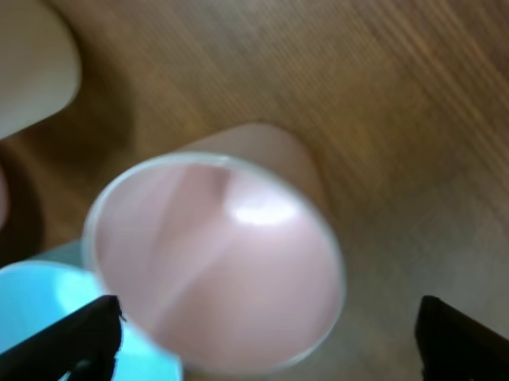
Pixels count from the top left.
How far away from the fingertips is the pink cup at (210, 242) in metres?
Approx. 0.072 meters
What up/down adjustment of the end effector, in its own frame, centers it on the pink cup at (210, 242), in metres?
Down 0.021 meters
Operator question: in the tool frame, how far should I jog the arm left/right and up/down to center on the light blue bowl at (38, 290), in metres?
Left 0.149 meters, down 0.082 meters
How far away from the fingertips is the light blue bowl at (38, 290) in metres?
Approx. 0.196 meters
